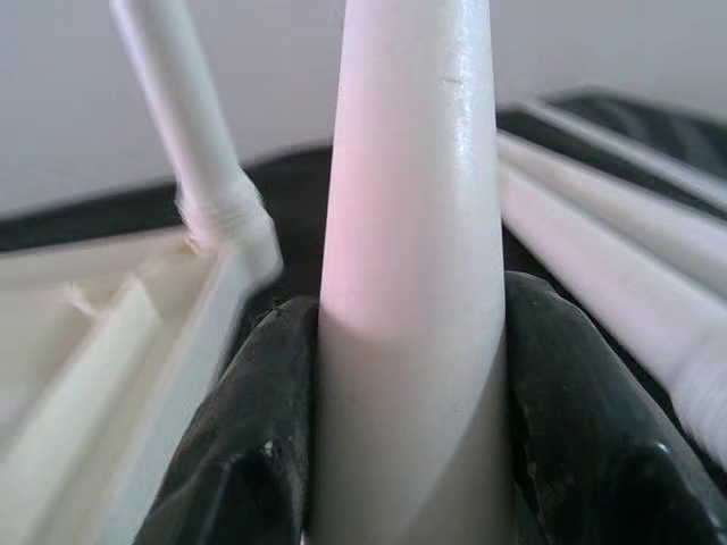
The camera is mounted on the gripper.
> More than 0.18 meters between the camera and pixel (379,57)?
No.
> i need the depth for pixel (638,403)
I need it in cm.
I'd say 5.6 centimeters.
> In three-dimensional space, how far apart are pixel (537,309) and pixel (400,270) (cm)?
That's roughly 2.2 centimeters.
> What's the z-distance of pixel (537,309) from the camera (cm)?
The depth is 7.1 centimeters.
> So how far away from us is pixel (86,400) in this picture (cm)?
It's 16.6 centimeters away.
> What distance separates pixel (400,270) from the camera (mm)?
The camera is 70 millimeters from pixel (400,270).
